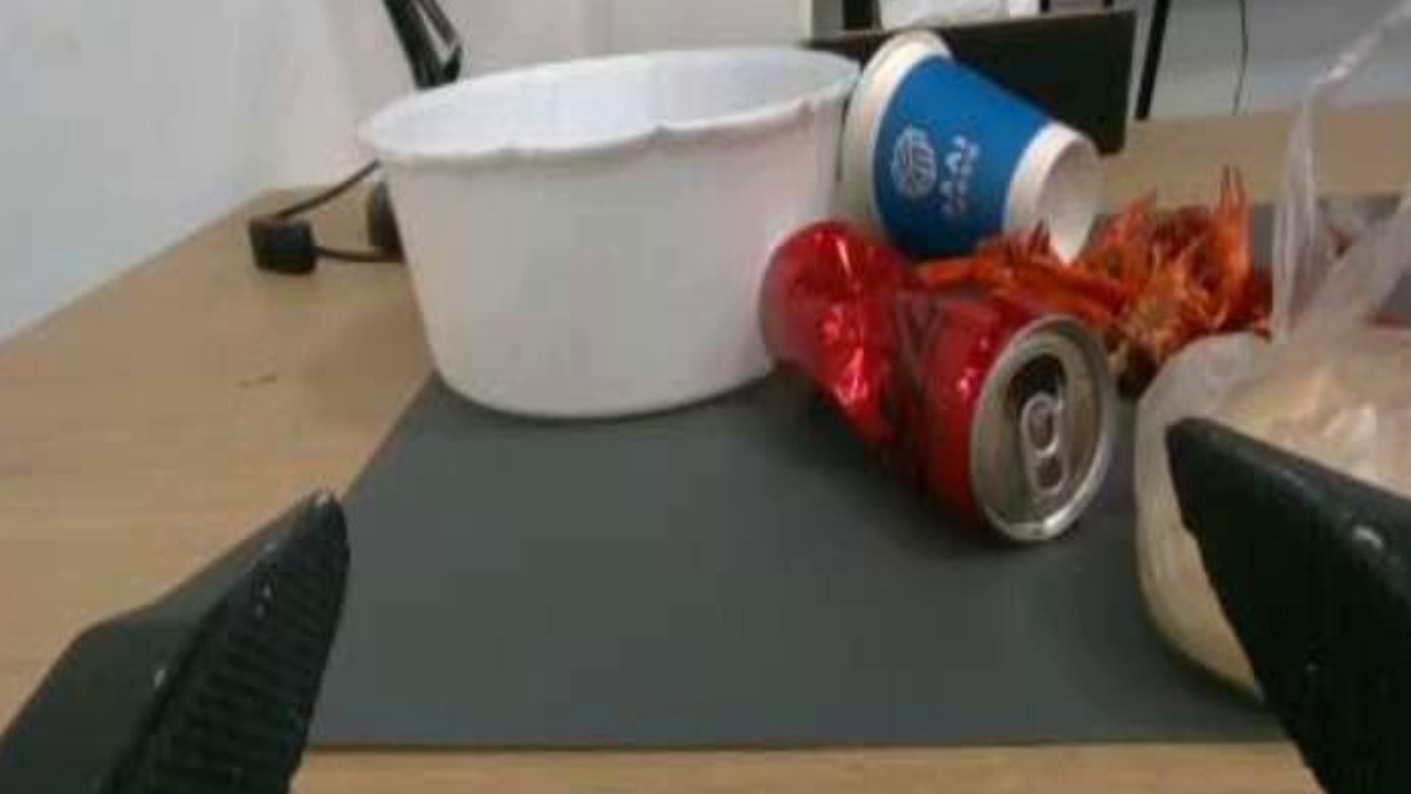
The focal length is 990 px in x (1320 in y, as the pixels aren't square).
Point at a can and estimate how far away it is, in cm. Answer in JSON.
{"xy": [1010, 385], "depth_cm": 29.0}
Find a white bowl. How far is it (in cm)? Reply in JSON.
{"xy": [597, 206], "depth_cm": 36.5}
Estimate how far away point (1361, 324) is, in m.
0.250
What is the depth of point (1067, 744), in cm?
22.7
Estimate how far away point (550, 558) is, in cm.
32.2
